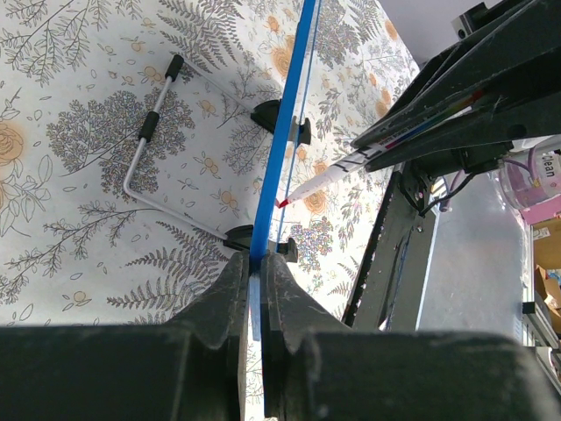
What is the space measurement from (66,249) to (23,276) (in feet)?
0.100

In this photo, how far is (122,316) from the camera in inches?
10.53

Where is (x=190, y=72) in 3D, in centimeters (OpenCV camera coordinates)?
(-8.8, -13.5, 36.7)

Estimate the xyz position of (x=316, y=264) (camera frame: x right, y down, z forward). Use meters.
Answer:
(0.040, 0.061, 0.425)

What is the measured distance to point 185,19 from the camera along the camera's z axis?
0.378 m

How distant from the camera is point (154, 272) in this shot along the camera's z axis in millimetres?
293

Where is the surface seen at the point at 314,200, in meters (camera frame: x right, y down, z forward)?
(0.039, -0.012, 0.449)

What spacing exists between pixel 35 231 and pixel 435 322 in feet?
1.766

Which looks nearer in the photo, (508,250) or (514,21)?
(514,21)

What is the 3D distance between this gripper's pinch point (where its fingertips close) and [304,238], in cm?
27.5

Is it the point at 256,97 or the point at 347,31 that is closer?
the point at 256,97

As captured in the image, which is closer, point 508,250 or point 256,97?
point 256,97

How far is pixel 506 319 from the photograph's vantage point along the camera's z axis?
2.556 feet

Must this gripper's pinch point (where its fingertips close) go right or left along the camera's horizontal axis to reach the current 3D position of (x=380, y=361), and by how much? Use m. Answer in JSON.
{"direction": "right", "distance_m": 0.017}

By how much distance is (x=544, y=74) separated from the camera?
0.175 metres

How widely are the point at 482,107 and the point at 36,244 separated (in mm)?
277

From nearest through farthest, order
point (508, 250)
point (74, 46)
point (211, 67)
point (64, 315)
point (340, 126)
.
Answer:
point (64, 315) → point (74, 46) → point (211, 67) → point (340, 126) → point (508, 250)

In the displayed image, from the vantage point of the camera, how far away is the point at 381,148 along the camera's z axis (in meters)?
0.222

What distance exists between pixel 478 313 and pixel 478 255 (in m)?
0.120

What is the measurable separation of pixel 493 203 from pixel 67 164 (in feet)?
2.981

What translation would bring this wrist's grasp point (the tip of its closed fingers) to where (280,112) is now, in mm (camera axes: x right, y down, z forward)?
(8, -61, 10)

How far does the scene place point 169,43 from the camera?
35.7 cm

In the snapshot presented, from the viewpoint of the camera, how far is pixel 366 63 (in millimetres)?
629

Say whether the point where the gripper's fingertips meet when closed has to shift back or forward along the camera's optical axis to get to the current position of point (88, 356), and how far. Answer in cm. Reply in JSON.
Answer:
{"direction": "back", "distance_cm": 11.8}

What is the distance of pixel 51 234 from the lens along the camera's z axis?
0.248 metres

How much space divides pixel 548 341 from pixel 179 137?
966mm

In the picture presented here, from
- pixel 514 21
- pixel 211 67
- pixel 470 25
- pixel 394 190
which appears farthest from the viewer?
pixel 394 190
